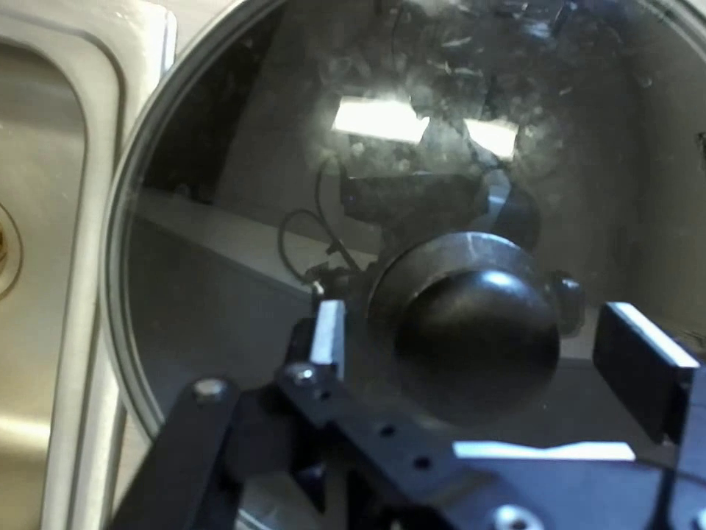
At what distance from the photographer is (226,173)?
0.642 ft

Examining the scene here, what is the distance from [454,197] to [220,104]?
0.088 metres

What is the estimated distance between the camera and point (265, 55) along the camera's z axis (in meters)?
0.186

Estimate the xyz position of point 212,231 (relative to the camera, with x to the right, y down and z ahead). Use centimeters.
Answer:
(-5.1, -1.2, 19.9)

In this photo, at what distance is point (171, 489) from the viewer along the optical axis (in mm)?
86

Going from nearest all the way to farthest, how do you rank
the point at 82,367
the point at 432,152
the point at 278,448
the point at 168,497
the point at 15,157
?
the point at 168,497 < the point at 278,448 < the point at 432,152 < the point at 82,367 < the point at 15,157

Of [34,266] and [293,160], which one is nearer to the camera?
[293,160]

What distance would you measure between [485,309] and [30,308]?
47.8 cm

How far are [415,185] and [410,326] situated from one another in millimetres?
56

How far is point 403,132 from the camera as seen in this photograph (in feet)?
0.610

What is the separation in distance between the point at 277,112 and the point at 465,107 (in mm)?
65

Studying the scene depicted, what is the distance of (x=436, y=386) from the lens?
156 mm

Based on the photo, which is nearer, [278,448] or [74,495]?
[278,448]

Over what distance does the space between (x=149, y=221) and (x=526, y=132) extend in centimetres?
13.8

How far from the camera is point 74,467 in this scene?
0.320 meters

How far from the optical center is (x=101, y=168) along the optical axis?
0.285 meters

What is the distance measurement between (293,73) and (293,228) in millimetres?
54

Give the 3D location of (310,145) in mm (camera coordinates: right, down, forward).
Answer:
(-15, -42, 189)

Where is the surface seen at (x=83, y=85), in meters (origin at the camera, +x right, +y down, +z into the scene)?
(-0.135, -0.090, 0.277)

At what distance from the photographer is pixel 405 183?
0.186 m

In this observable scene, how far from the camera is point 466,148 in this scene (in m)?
0.185

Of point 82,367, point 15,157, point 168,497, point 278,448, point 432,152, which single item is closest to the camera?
point 168,497

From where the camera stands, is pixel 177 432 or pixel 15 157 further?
pixel 15 157
